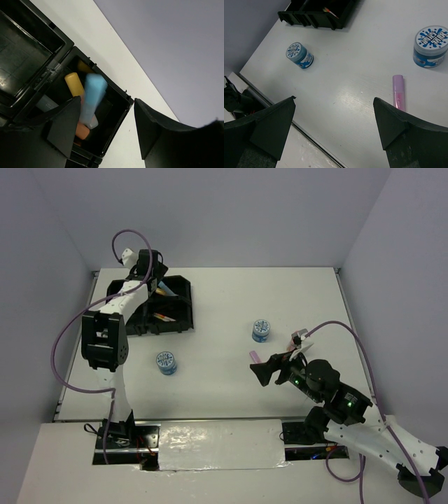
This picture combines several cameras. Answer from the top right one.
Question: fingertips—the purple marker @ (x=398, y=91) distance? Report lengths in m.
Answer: about 0.216 meters

